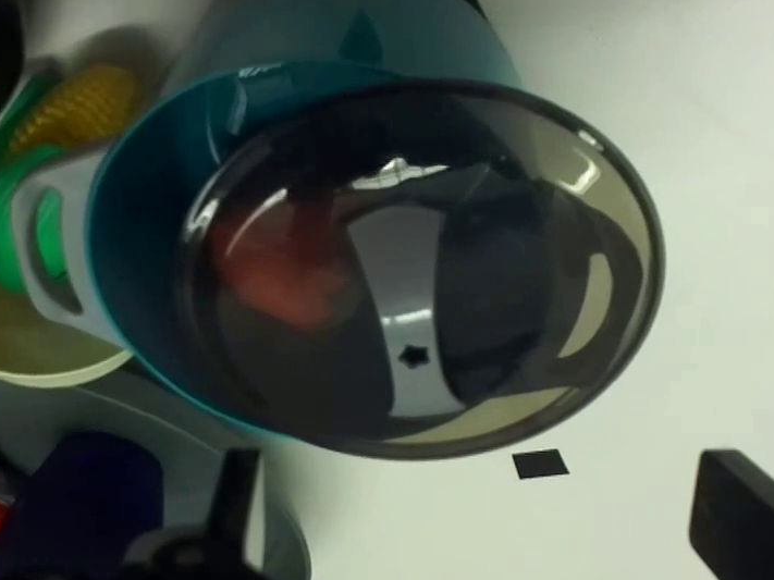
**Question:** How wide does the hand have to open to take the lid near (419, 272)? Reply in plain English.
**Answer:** I'd estimate 10.5 cm.

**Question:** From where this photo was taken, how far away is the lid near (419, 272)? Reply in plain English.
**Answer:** It's roughly 16.7 cm from the lens.

